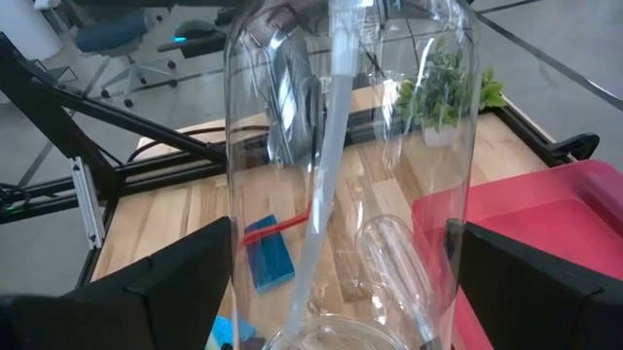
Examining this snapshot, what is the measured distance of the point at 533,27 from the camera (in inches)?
104.36

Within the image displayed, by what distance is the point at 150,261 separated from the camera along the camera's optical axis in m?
0.072

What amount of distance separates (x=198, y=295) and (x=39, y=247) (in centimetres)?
63.3

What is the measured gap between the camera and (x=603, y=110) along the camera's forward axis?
181.0cm

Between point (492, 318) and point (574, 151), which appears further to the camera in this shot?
point (574, 151)

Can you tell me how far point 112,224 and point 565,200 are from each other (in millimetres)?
725

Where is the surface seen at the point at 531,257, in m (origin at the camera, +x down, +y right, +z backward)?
(0.019, 0.052, -0.074)

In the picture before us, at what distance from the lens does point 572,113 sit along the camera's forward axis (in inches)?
72.84

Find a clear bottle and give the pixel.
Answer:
(350, 146)

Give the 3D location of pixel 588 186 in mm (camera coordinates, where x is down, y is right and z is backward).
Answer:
(15, 384, -434)

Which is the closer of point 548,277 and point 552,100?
point 548,277

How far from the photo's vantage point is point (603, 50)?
7.286 ft

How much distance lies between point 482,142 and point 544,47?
2537 millimetres

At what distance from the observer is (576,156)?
1.567 feet

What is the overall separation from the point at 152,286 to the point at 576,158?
0.606 meters

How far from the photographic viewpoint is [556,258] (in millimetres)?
75

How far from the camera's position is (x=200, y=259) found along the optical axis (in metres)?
0.079

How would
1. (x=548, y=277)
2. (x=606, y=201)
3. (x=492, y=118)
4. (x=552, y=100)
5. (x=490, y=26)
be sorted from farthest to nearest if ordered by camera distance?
(x=490, y=26) → (x=552, y=100) → (x=492, y=118) → (x=606, y=201) → (x=548, y=277)
